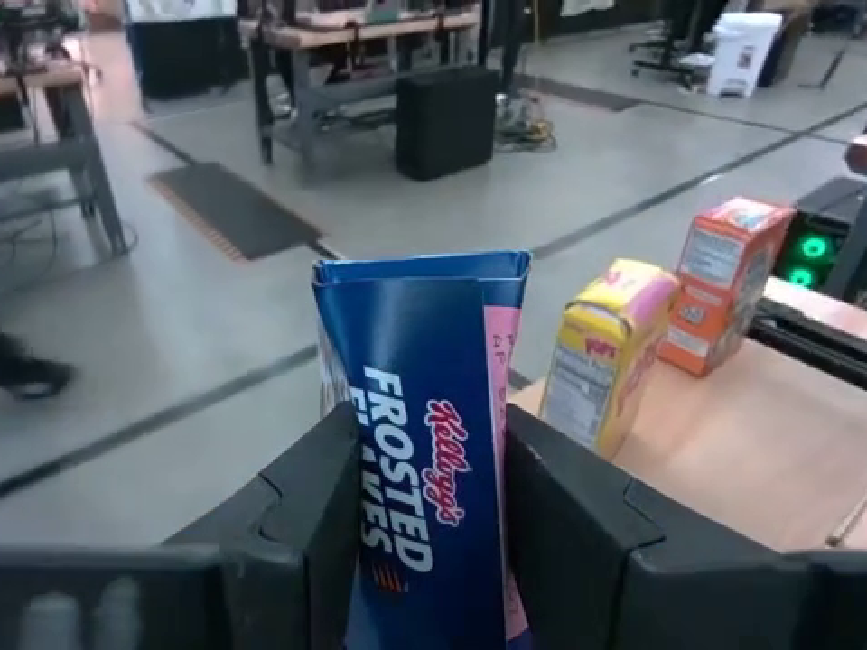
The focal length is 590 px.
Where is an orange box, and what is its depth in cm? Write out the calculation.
Position in the image: (736, 235)
Endpoints: (684, 368), (750, 200)
Span in the image = sqrt((750 - 684)^2 + (368 - 200)^2) = 180 px
Actual span: about 13.0 cm
Distance = focal length * actual span / span in the image = 590 * 13.0 / 180 = 42.6 cm
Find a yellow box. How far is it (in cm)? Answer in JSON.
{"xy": [616, 316], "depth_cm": 29.9}
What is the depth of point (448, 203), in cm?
331.0
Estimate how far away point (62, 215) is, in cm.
317.5
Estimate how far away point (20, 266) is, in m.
2.73
